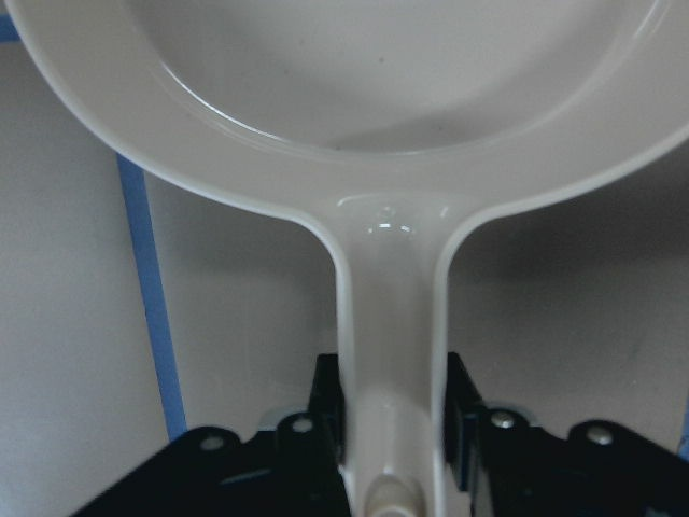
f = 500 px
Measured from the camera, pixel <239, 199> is 13.9 centimetres away.
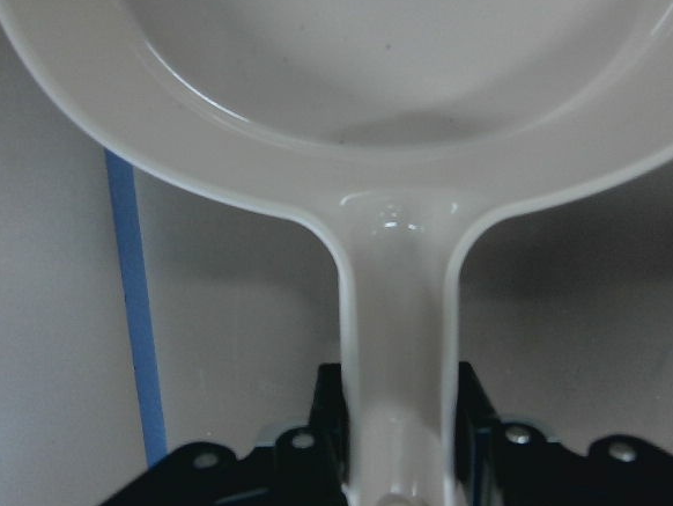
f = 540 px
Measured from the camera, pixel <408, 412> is 14.1 centimetres away.
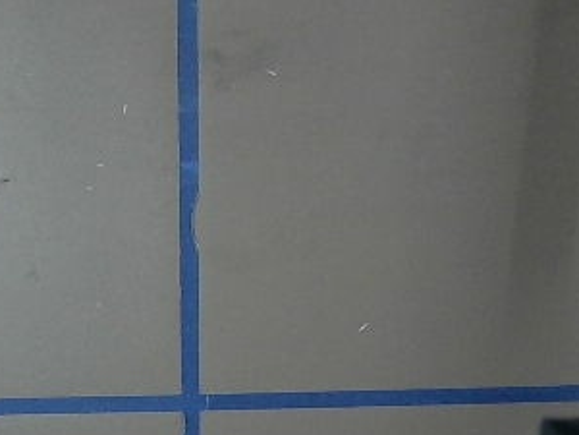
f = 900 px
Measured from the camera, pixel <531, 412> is 52.7 centimetres away.
